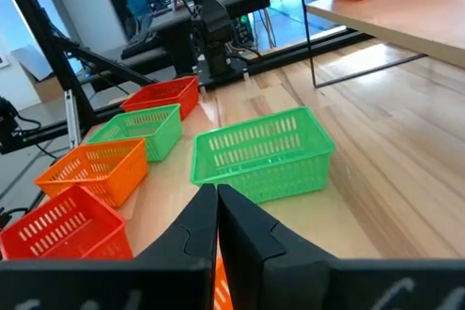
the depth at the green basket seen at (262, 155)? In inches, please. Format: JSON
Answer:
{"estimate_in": 16.1}
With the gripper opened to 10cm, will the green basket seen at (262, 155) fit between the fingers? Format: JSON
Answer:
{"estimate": false}
